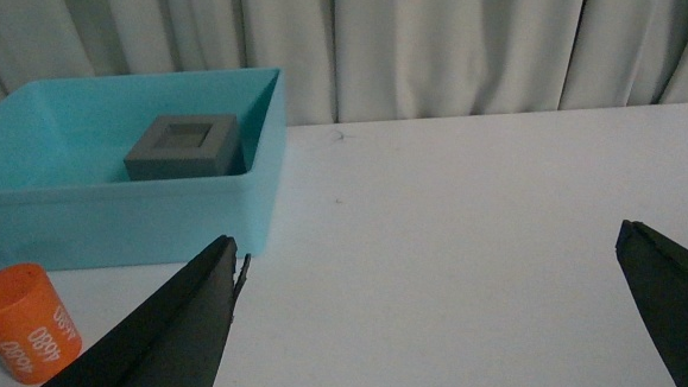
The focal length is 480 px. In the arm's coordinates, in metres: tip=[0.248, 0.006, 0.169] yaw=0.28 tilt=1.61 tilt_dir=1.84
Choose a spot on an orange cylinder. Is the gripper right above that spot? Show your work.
Orange cylinder: pixel (36, 325)
Going straight down, the gripper lands: below the picture
Gap right in the picture: about -0.252 m
Gap up in the picture: about 0.152 m
Picture right, in the arm's axes = (cos(yaw), sin(yaw)) = (cos(0.28), sin(0.28)) = (0.961, 0.276)
Picture up, in the arm's axes = (-sin(yaw), cos(yaw)) = (-0.276, 0.961)
Move = gap right * picture right + gap up * picture up = -0.252 * (0.961, 0.276) + 0.152 * (-0.276, 0.961) = (-0.284, 0.077) m
Target = tip + move = (0.248, 0.006) + (-0.284, 0.077) = (-0.036, 0.083) m
Distance to move = sqrt((-0.284)^2 + 0.077^2) = 0.294 m
Lined up (within 0.02 m)? 0.294 >= 0.02, so no
